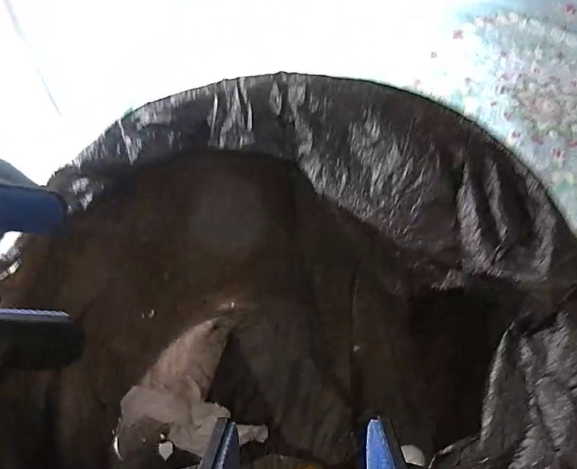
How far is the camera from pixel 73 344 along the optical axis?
11.6 cm

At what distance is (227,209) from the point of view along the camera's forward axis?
22.5cm

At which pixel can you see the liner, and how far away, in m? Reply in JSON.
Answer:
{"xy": [517, 310], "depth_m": 0.128}

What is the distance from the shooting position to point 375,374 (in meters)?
0.233

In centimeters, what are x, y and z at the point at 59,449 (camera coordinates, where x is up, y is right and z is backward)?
(-9.6, -11.0, -19.2)

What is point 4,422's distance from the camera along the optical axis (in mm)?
166

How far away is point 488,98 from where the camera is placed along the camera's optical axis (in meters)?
0.350

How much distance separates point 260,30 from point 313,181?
35.5 centimetres

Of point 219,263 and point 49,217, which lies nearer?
point 49,217

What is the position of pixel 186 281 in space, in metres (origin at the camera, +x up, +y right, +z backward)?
(-0.025, -0.057, -0.263)

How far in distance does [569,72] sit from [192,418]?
395 millimetres

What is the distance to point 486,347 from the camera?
0.482 feet

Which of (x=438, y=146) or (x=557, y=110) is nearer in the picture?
(x=438, y=146)

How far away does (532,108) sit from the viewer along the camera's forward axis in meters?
0.335

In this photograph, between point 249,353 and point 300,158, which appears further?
point 249,353

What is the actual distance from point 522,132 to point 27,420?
0.361 metres

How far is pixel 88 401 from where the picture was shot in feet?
0.741

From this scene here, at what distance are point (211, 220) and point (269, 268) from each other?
4.3 cm
